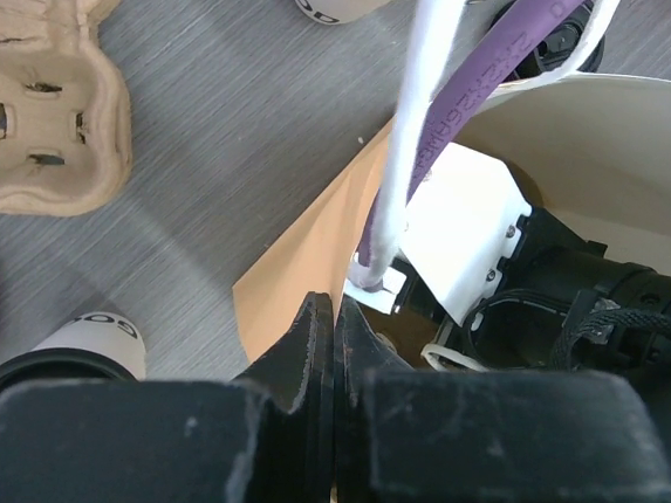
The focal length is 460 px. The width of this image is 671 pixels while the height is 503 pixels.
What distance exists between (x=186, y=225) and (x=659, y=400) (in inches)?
12.15

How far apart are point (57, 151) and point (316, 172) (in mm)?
180

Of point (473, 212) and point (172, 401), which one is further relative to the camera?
point (473, 212)

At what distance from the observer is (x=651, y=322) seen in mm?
153

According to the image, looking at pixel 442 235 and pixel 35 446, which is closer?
pixel 35 446

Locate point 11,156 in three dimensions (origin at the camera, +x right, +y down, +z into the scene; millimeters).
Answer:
(-205, -60, 289)

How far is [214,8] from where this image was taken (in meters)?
0.326

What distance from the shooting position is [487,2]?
38.1 cm

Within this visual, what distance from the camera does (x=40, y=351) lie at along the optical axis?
0.790ft

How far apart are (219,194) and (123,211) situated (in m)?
0.070

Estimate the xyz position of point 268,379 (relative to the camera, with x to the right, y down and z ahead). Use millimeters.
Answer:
(-12, 22, 80)

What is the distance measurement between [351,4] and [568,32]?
196mm

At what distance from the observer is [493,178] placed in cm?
16.4

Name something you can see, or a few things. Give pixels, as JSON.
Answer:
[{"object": "white handle", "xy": [417, 115]}]

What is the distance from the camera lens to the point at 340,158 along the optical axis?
14.64 inches

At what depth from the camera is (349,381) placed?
0.076 meters

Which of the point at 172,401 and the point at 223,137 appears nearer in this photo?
the point at 172,401

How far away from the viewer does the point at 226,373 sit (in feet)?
1.252
